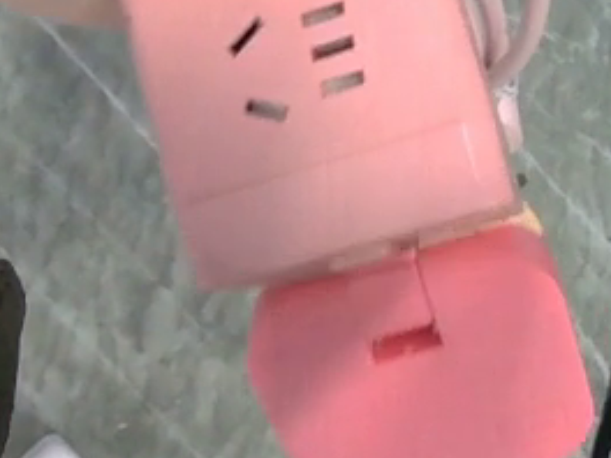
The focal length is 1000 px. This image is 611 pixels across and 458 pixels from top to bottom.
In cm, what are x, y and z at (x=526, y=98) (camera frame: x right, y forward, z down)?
(10.8, 47.9, -6.4)

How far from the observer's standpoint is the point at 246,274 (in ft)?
0.568

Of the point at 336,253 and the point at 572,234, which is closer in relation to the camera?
the point at 336,253

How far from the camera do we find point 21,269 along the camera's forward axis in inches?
15.45

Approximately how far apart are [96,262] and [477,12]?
0.252m

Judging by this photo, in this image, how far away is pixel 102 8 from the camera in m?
0.191

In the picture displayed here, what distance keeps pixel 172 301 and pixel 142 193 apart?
0.150 ft

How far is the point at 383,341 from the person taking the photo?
203 millimetres

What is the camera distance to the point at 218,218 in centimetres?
17.3

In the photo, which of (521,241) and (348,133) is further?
(521,241)

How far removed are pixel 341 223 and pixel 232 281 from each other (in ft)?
0.071

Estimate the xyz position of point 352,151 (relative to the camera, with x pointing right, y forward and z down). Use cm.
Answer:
(0.8, 16.9, -1.3)

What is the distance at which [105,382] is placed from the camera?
396mm

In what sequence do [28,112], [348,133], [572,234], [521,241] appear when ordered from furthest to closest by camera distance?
[572,234] → [28,112] → [521,241] → [348,133]

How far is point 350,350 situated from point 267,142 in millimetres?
51

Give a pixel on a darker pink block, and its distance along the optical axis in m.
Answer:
(424, 362), 0.199 m

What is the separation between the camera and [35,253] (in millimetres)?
395

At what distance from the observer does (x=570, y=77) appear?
491 millimetres

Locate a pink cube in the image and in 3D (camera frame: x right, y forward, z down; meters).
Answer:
[320,95], at (0.003, 0.170, -0.023)
